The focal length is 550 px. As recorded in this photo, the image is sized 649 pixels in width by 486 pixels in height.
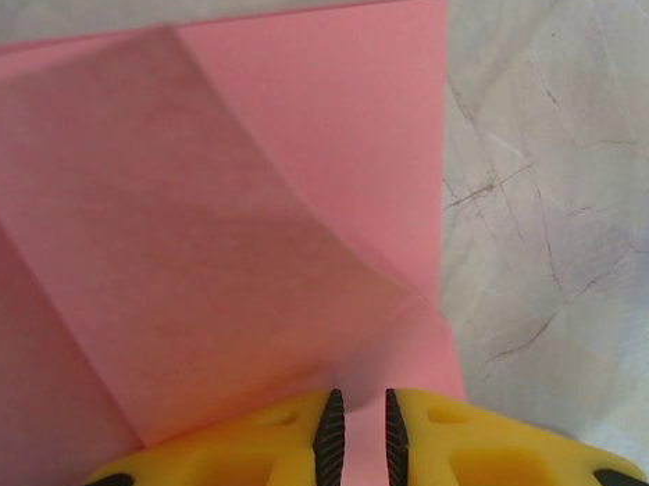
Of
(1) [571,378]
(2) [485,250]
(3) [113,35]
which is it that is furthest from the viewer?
(1) [571,378]

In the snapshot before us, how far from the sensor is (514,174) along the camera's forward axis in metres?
0.106

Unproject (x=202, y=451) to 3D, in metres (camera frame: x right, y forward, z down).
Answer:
(-0.015, 0.071, 0.026)

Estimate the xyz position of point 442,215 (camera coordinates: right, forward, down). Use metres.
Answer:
(0.021, 0.096, -0.005)

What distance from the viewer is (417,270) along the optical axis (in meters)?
0.096

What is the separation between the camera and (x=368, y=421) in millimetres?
101

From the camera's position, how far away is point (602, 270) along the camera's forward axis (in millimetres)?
150

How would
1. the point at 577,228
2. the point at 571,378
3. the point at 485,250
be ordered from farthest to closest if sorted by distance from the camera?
1. the point at 571,378
2. the point at 577,228
3. the point at 485,250

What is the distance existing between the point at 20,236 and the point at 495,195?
0.081 m

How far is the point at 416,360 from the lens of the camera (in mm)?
104

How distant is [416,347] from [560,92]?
5.9 cm

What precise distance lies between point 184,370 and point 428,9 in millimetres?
61

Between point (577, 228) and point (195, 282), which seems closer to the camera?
point (195, 282)

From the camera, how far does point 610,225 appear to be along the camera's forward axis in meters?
0.144

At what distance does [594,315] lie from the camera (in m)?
0.157

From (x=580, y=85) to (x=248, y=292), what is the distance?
0.275 feet

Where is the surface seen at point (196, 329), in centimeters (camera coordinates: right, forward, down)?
(-1.6, 7.1, 1.1)

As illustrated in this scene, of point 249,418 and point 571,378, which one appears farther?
point 571,378

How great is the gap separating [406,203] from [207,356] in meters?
0.039

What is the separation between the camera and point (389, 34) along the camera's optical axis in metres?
0.075

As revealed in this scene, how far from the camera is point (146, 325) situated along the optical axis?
67mm

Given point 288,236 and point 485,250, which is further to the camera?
point 485,250

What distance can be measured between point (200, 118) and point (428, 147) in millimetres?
40
